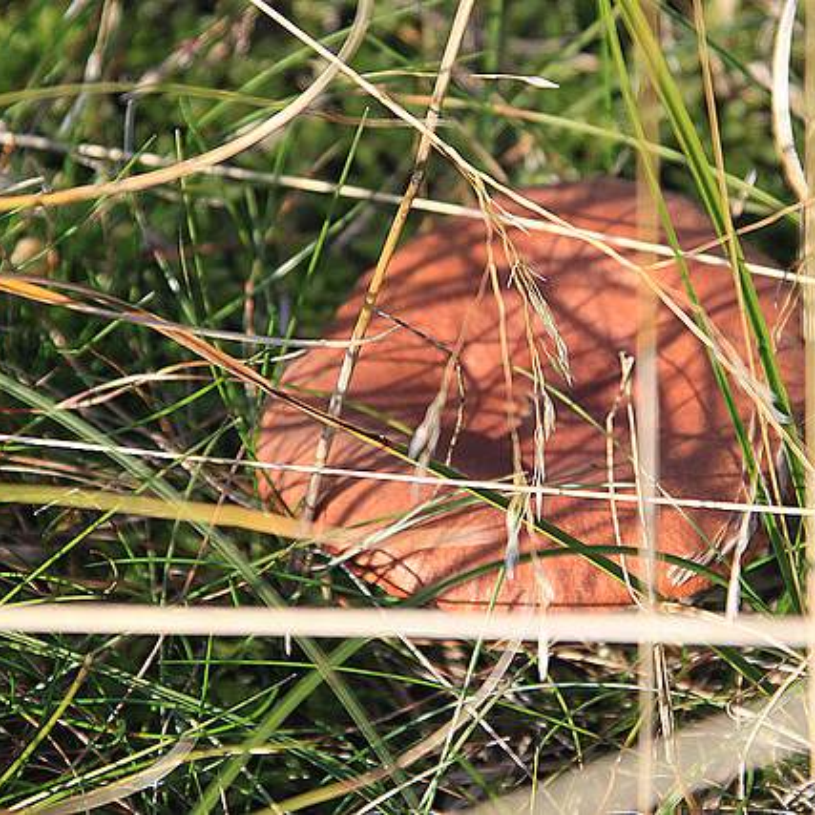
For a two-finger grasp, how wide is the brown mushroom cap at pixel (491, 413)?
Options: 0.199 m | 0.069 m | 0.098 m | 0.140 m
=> 0.098 m
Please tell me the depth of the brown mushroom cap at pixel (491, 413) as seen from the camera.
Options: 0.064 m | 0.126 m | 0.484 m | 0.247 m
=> 0.247 m
